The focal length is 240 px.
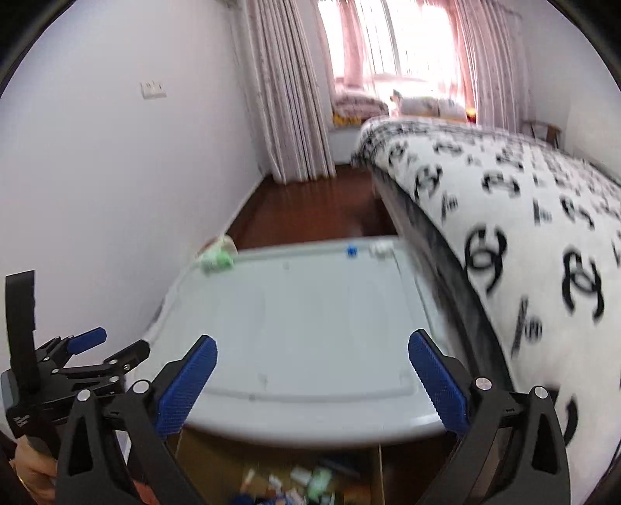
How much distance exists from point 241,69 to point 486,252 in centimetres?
223.0

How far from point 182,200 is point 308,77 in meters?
1.461

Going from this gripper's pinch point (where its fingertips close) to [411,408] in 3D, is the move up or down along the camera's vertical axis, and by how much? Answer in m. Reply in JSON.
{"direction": "down", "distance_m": 0.161}

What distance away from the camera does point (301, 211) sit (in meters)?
1.662

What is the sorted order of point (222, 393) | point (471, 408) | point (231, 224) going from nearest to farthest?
1. point (471, 408)
2. point (222, 393)
3. point (231, 224)

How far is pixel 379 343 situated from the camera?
0.376 m

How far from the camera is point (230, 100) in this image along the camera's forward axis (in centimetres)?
136.8

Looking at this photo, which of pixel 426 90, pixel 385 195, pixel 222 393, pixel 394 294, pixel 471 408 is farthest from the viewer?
pixel 426 90

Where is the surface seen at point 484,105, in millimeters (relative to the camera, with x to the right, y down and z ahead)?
(1649, -1574, 1413)

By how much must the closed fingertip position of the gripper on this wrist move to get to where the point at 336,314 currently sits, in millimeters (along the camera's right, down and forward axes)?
(43, 48, 312)

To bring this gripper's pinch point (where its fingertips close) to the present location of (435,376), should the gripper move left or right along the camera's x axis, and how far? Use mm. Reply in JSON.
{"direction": "right", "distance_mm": 49}

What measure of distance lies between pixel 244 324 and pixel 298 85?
1934 mm

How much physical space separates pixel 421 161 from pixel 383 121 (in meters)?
0.769

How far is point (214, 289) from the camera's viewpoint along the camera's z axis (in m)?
0.552

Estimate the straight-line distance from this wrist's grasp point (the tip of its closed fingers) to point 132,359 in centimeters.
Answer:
18.1

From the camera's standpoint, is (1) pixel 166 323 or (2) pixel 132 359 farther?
(1) pixel 166 323

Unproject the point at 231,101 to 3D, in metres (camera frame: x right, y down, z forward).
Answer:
(-0.605, -1.251, 1.387)

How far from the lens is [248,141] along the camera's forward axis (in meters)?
1.754

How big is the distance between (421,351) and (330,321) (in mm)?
341

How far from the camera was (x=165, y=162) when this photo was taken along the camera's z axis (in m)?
0.801

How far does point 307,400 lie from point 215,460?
0.317m

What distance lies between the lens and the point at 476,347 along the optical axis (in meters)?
0.272

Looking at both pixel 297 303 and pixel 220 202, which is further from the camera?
pixel 220 202

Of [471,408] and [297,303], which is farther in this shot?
[297,303]

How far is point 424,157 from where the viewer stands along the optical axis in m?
0.558

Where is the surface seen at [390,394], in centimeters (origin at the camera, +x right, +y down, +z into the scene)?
(11.3, 18.3, 30.1)

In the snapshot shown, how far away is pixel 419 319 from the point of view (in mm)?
393
